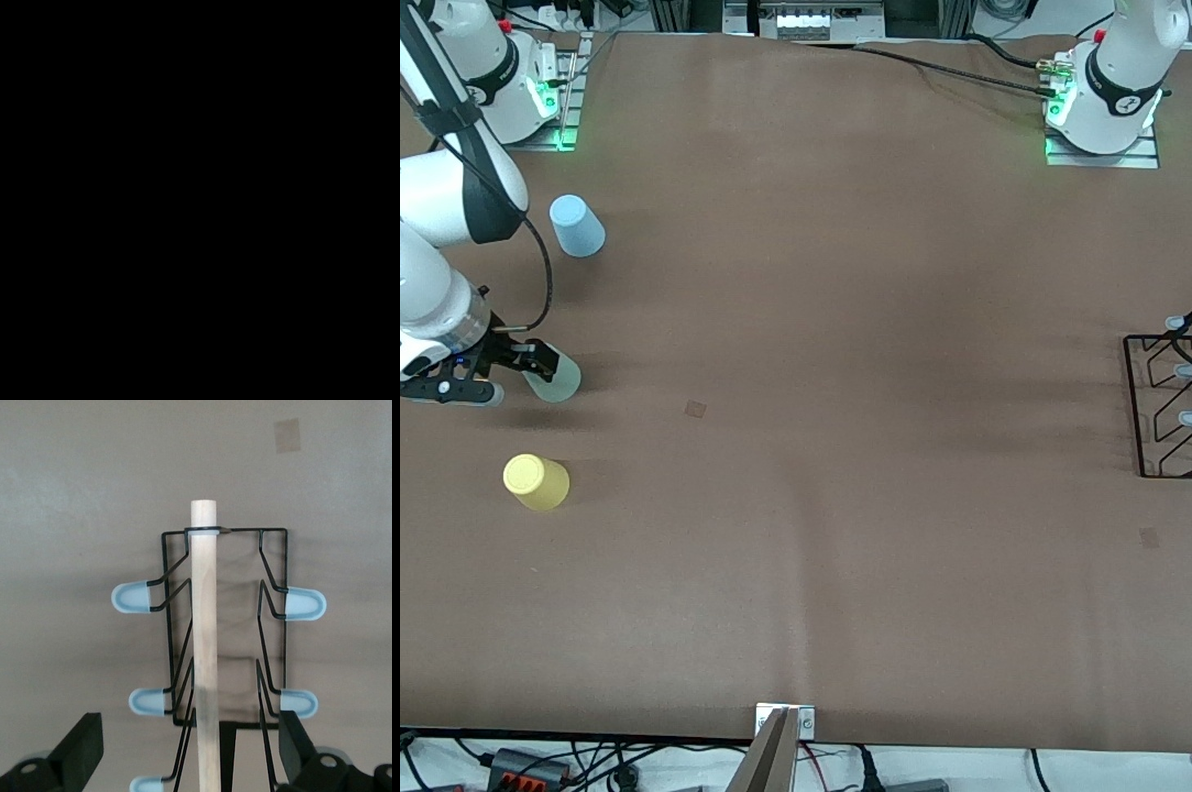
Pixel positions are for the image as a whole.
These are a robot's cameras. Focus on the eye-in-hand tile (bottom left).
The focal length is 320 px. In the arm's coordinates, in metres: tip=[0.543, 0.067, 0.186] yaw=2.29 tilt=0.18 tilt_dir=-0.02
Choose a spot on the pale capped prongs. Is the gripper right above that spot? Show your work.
Pale capped prongs: at (134, 597)
Going straight down, the gripper lands at: (196, 705)
Error right in the picture ≈ -0.041 m
Error up in the picture ≈ 0.056 m
Picture right, in the arm's axes = (cos(yaw), sin(yaw)) = (cos(2.29), sin(2.29)) = (-0.659, 0.752)
Picture up, in the arm's axes = (-sin(yaw), cos(yaw)) = (-0.752, -0.659)
Move = error right · picture right + error up · picture up = -0.041 · (-0.659, 0.752) + 0.056 · (-0.752, -0.659) = (-0.015, -0.068) m
Goal = tip + move = (0.543, 0.067) + (-0.015, -0.068) = (0.528, -0.001) m
Length of the move = √((-0.015)² + (-0.068)²) = 0.070 m
Lined up (within 0.02 m)? 0.070 ≥ 0.02, so no
